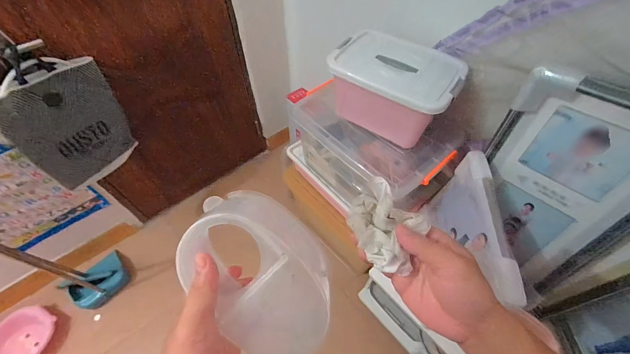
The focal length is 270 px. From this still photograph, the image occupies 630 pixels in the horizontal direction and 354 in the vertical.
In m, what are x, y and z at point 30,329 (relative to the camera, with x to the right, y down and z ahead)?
(-1.272, 0.686, 1.228)

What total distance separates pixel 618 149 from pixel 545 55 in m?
0.286

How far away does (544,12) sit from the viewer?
595mm

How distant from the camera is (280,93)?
1593 millimetres

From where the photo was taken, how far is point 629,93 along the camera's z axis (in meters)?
0.598

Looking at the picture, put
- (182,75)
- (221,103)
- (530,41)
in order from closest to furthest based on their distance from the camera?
(530,41) < (182,75) < (221,103)

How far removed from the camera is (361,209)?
0.957ft

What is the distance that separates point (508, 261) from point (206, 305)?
24.44 inches

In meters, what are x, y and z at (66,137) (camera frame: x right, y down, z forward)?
(-0.912, -0.144, 1.004)

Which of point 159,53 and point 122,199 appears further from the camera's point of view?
point 122,199

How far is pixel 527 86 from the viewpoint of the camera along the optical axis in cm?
62.4

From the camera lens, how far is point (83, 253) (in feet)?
4.501

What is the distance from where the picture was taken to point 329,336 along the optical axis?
1.429m

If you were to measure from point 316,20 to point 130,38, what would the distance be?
836mm

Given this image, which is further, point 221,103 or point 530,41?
point 221,103

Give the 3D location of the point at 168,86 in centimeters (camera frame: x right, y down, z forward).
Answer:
(-68.7, -42.4, 128.8)

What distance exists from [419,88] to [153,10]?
1046 millimetres

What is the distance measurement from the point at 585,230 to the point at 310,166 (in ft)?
2.760

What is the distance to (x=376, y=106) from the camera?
85.5 centimetres

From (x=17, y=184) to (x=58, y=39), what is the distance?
0.563 metres

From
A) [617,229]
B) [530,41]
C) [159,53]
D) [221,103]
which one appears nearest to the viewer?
[617,229]

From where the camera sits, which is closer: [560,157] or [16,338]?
[560,157]

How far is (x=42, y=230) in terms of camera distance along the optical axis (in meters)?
1.203
